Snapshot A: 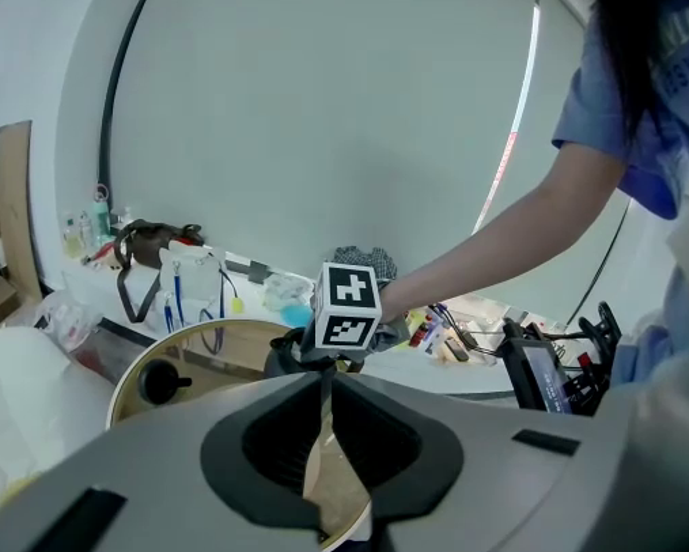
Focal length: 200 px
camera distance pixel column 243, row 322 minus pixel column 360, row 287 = 0.364 meters
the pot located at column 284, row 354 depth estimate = 0.321 meters
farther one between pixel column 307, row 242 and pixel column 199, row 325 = pixel column 307, row 242
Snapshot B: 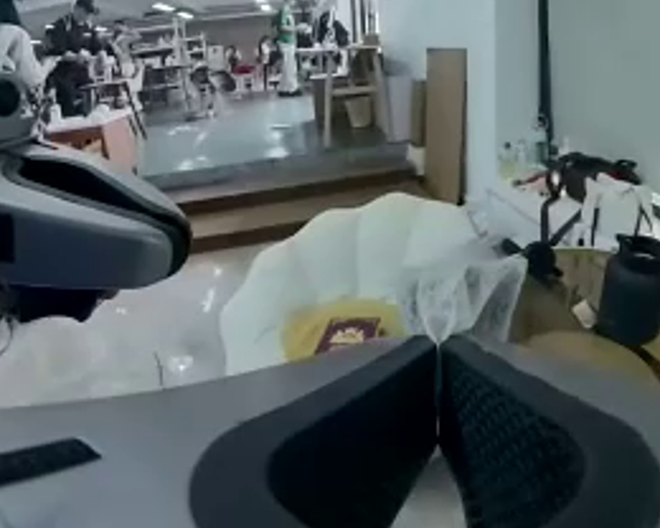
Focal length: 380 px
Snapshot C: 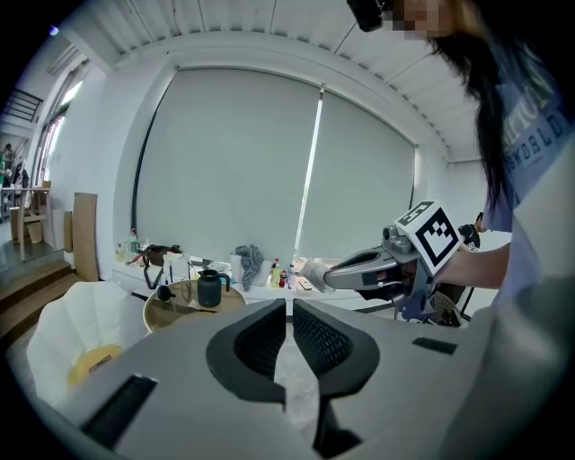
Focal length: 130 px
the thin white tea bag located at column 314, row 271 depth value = 0.210 meters
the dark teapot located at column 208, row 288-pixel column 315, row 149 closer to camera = the dark teapot located at column 208, row 288
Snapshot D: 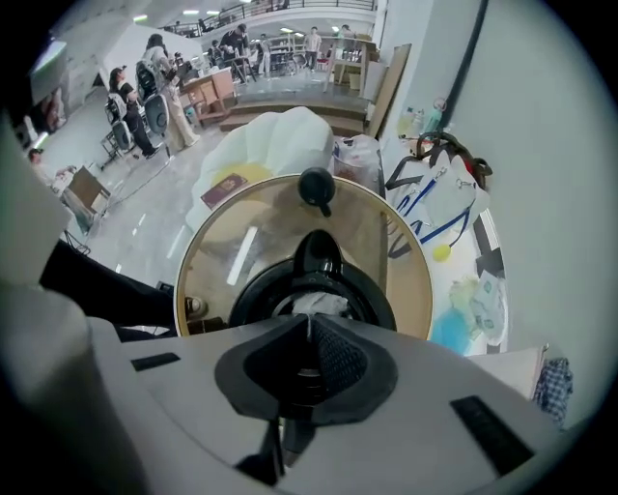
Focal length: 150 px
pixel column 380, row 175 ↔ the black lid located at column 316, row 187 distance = 0.966 meters
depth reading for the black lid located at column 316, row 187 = 0.325 meters
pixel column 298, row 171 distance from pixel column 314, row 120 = 0.281 meters
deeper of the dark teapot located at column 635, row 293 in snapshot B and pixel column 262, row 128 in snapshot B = pixel column 262, row 128 in snapshot B
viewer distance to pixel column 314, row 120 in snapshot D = 0.557 meters
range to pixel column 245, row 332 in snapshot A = 0.649 meters
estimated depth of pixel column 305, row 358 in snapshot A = 0.328 meters
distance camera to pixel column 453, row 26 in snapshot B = 1.728 meters
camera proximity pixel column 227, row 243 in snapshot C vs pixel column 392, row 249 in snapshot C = pixel column 392, row 249 in snapshot C
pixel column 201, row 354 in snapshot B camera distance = 1.631 meters
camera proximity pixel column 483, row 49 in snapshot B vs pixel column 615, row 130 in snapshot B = pixel column 615, row 130 in snapshot B
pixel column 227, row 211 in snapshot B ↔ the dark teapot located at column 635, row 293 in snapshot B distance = 2.298 meters
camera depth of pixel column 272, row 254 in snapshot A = 0.789 meters
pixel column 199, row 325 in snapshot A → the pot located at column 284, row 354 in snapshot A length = 0.370 meters
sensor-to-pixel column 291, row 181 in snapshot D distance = 0.425 meters
